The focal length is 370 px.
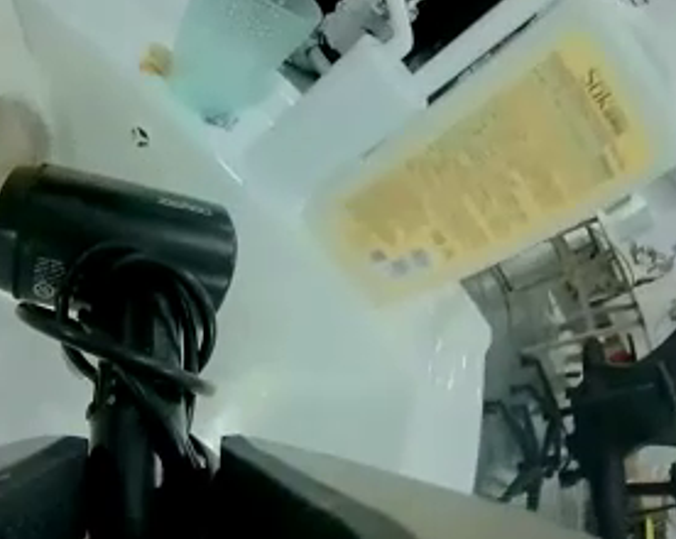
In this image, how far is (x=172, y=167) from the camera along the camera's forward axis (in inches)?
9.41

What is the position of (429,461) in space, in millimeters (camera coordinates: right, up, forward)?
(73, -134, 270)

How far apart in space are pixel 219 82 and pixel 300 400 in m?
0.261

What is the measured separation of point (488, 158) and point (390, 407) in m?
0.183

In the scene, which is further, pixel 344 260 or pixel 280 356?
pixel 280 356

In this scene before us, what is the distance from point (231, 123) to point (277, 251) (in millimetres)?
99

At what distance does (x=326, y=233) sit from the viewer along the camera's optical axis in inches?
10.23

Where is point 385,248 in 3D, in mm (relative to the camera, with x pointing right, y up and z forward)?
(30, 13, 248)

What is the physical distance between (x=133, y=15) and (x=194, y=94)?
0.098 meters

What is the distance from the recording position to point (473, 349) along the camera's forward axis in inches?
14.57

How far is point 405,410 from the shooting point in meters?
0.282

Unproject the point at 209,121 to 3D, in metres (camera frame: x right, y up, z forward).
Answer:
(-0.084, 0.106, 0.242)

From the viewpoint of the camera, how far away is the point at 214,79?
216 mm

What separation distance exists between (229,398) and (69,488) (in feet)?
0.821

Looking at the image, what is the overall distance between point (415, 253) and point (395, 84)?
0.098m

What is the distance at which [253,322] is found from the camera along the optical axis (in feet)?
0.995

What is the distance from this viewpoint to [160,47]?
0.234 m

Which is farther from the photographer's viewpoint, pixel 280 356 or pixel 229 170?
pixel 280 356

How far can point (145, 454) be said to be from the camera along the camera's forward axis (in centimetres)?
8.9

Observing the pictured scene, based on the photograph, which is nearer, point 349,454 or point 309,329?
point 349,454

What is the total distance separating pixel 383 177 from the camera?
8.96 inches
